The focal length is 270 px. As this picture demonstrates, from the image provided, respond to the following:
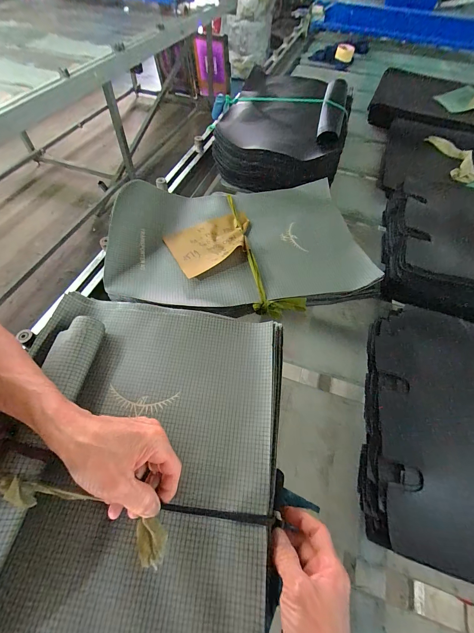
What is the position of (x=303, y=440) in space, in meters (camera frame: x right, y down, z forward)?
(0.099, 0.185, 0.399)

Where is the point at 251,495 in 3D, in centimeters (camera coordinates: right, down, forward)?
(1.6, 19.2, 28.8)

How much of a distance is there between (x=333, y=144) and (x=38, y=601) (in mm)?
837

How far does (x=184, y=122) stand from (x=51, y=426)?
96.52 inches

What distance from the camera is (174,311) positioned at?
1.305 feet

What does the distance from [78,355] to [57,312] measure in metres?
0.08

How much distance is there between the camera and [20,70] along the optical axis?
1081 mm

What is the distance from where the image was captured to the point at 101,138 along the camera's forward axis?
6.992 ft

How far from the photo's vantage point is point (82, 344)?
344 mm

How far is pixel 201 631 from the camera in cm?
23.4

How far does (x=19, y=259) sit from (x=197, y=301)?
56.47 inches

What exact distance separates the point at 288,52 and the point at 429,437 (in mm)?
1566

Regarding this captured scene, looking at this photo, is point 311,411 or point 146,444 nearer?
point 146,444

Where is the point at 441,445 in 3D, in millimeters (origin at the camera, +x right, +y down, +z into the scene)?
(278, 175, 364)

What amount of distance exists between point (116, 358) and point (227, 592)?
27.4 centimetres

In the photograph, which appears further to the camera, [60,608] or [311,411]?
[311,411]

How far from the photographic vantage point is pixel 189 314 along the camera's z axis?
1.300ft

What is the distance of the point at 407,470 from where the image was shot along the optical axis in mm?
350

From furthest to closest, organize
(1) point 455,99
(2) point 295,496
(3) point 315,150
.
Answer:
(1) point 455,99 > (3) point 315,150 > (2) point 295,496

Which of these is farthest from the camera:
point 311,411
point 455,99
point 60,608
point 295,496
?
point 455,99

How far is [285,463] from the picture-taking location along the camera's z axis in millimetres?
377

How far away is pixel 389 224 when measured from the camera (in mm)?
595

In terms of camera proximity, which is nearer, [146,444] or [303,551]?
[146,444]
